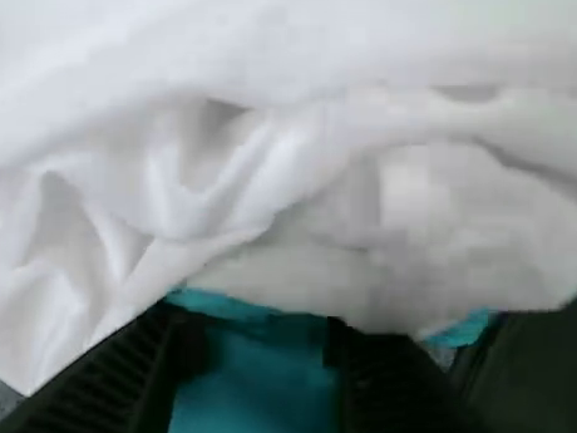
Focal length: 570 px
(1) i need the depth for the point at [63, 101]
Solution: Roughly 11.6 centimeters from the viewpoint.
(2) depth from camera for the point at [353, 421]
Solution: I'd say 10.0 centimeters.
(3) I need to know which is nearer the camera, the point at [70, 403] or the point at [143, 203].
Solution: That's the point at [70, 403].
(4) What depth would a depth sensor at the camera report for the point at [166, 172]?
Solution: The camera is 12.5 centimeters from the point at [166, 172].
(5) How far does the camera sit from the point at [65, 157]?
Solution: Roughly 12.3 centimeters from the viewpoint.
